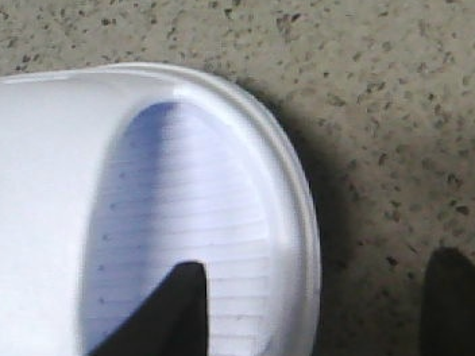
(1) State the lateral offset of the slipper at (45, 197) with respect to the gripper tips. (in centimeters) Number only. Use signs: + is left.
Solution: 6
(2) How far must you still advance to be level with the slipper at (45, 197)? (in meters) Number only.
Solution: 0.04
